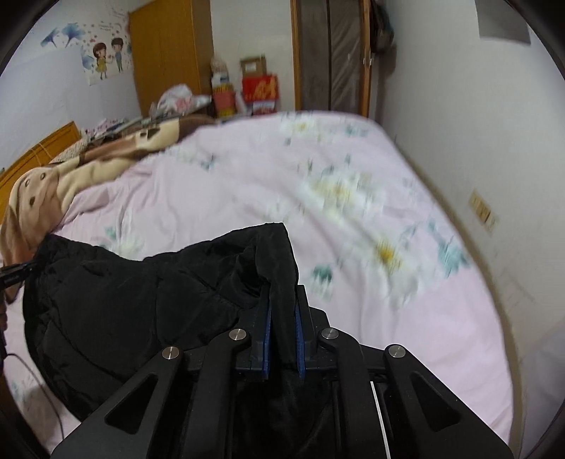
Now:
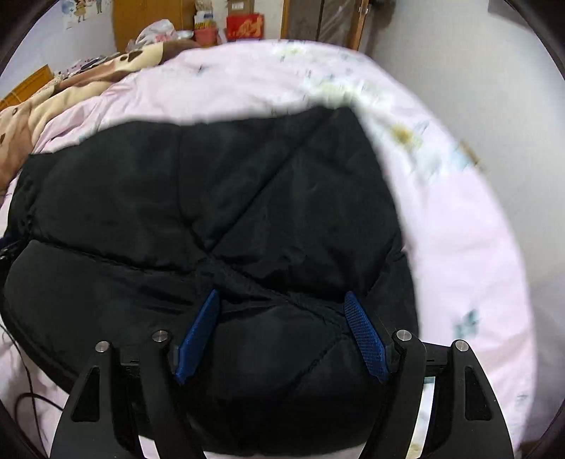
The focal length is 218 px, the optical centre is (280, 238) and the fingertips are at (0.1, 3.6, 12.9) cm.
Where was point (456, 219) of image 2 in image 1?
[424, 337]
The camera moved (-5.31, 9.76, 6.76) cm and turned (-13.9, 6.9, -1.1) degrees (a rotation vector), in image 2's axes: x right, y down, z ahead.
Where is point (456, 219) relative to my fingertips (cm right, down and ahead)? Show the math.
Match in image 1: (424, 337)
Lens distortion: too large to triangulate
Depth by eye ≈ 19.5 cm
Right of the camera ≈ 20.9 cm
Down from the camera ≈ -2.2 cm
From the fingertips = (right, down, depth) − fingertips = (20.9, -2.2, 19.5) − (0.1, 3.6, 12.9) = (20.8, -5.8, 6.6) cm
Between the fingers? no
